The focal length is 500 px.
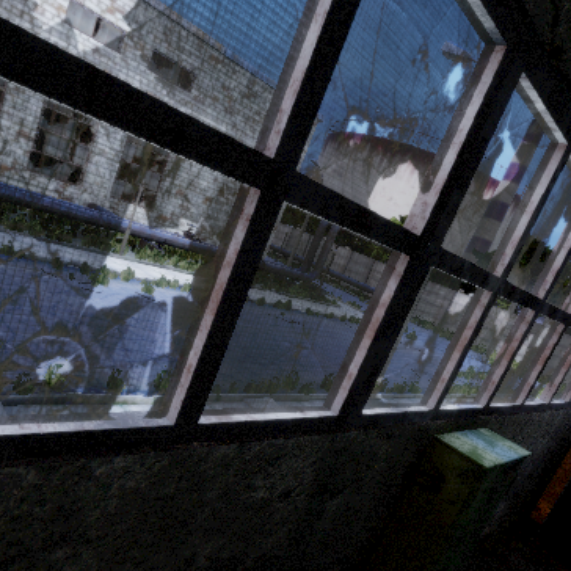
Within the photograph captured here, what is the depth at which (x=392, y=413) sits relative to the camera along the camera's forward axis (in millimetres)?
3743

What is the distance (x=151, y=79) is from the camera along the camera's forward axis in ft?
86.4

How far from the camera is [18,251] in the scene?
14635 mm

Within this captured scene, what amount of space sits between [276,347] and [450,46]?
10.3 m

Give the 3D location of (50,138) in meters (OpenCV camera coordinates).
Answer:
(-19.10, -11.67, 40.17)

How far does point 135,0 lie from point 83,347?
20824mm

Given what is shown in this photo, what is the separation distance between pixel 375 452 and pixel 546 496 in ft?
28.4

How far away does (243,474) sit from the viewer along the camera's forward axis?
8.50 feet

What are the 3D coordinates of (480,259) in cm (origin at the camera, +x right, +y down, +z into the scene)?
(1641, -191, 4553)

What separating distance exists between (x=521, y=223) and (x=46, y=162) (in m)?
42.2

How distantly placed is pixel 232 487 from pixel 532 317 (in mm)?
3808

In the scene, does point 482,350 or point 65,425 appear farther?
point 482,350

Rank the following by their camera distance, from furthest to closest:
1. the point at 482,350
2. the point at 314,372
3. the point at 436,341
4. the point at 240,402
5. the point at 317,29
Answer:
the point at 482,350 → the point at 436,341 → the point at 314,372 → the point at 240,402 → the point at 317,29

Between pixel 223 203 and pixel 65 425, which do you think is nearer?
pixel 65 425

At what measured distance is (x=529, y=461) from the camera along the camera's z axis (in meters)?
7.96

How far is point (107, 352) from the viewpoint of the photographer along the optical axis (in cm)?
1024

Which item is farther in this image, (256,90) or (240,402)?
(256,90)

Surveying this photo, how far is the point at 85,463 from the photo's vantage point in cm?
180

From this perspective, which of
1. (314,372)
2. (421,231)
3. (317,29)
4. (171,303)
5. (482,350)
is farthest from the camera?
(482,350)

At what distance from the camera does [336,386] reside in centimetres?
319

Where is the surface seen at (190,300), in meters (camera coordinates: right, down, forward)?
(-3.61, 0.62, 18.39)

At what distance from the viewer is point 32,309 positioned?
10.9m

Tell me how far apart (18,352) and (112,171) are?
19.7m
